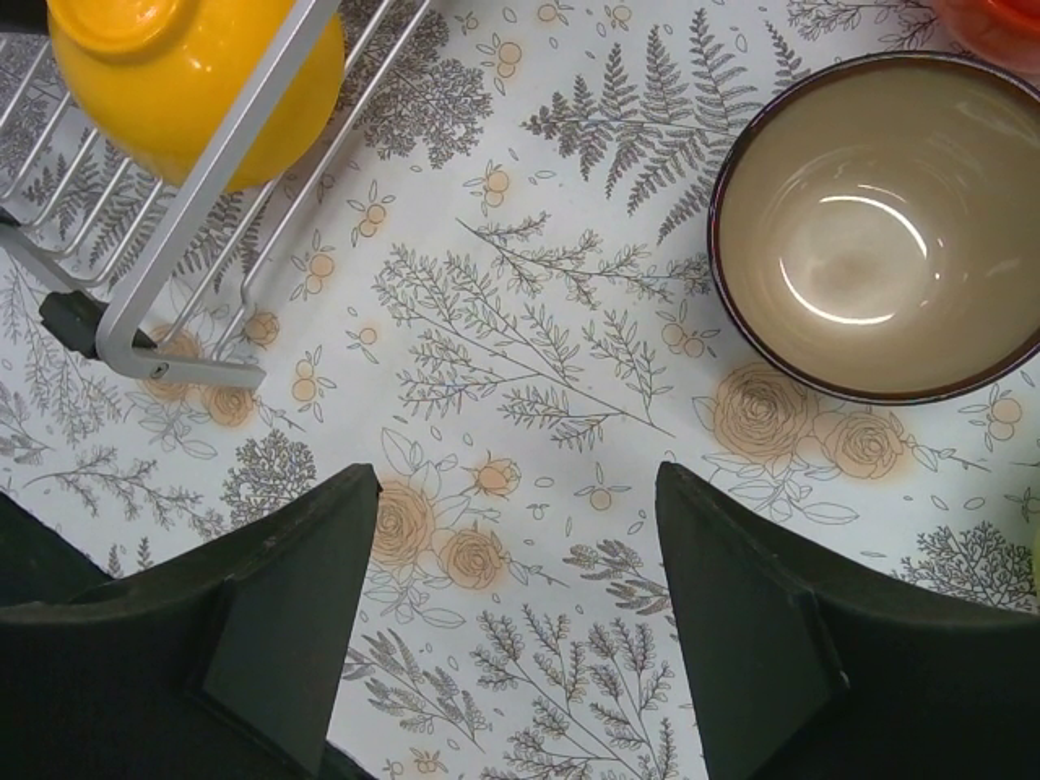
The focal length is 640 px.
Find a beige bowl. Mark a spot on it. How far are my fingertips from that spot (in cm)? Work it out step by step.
Where the fingertips would meet: at (514, 479), depth ≈ 14.9 cm
Beige bowl: at (875, 220), depth ≈ 24.9 cm
Forward = object depth - fingertip depth = 24.9 - 14.9 = 10.0 cm
Right of the fingertips ≈ 14.1 cm
Down from the fingertips ≈ -8.9 cm
Total distance = √(forward² + right² + down²) = √(10.0² + 14.1² + (-8.9)²) = 19.4 cm
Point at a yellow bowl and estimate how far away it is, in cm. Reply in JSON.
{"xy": [156, 69], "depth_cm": 21.7}
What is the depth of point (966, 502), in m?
0.244
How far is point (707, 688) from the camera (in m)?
0.109
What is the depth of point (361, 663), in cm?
29.8
